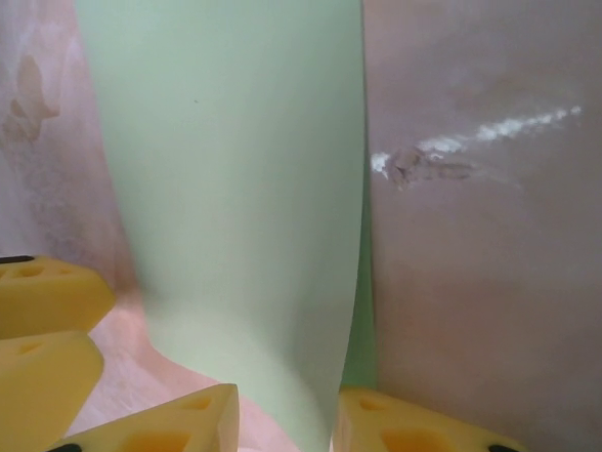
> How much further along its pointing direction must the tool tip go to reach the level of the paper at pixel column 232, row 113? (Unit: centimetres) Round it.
3cm
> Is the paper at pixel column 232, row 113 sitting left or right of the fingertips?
Left
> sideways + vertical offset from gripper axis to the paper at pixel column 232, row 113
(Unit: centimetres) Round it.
1cm to the left and 6cm up
